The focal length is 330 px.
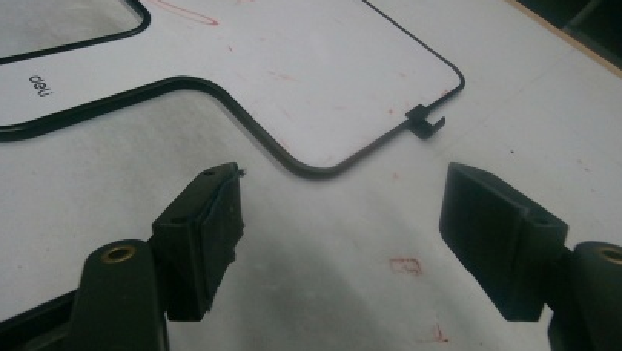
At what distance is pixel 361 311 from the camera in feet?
0.393

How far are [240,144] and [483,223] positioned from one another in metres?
0.103

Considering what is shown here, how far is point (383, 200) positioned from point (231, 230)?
0.082 metres

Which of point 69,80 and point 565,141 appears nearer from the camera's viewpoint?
point 69,80

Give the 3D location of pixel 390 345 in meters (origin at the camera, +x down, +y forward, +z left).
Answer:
(0.060, 0.115, -0.028)

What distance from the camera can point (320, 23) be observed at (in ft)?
0.727

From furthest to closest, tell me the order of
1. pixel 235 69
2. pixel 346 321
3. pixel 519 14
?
pixel 519 14 → pixel 235 69 → pixel 346 321

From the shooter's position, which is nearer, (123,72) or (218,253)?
(218,253)

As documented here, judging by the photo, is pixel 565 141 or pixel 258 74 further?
pixel 565 141

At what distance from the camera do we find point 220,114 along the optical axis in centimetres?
15.8

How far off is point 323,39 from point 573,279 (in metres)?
0.189

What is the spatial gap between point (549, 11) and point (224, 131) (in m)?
1.644

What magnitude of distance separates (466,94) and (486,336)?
160mm

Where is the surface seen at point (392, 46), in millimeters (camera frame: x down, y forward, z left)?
(-89, 230, -56)

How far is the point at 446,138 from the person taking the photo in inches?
7.57

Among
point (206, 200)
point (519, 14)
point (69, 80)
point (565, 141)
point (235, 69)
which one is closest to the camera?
point (206, 200)

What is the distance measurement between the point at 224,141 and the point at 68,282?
76 millimetres

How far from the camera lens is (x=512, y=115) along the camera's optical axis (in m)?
0.227

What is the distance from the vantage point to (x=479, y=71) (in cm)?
25.2

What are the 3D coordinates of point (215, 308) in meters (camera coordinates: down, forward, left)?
(0.044, 0.108, 0.031)

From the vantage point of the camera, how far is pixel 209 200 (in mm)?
78

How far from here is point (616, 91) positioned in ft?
0.975

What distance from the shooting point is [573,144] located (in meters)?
0.225
